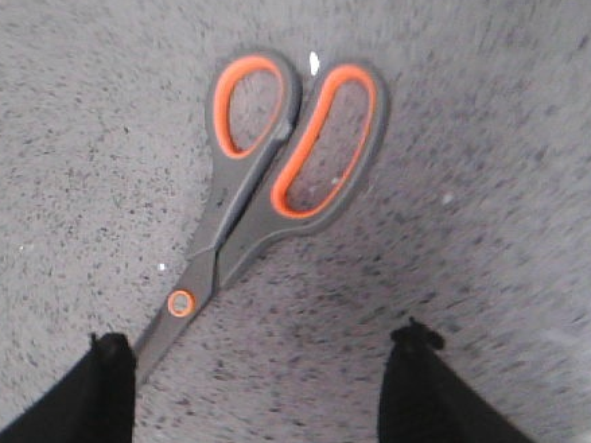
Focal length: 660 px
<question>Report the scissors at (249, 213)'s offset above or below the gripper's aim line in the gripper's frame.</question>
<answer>Down: 3cm.</answer>
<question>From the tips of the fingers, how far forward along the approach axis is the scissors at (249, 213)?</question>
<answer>Approx. 14cm.</answer>
